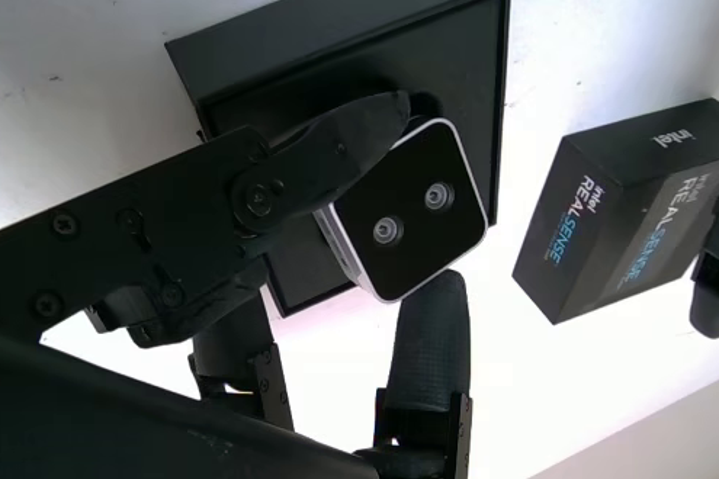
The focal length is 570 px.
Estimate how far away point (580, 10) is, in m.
0.199
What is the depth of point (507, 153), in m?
0.236
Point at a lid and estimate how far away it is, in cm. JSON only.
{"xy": [629, 228], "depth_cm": 24.3}
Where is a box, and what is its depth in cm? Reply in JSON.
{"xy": [445, 41], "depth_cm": 14.5}
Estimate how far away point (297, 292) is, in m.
0.195
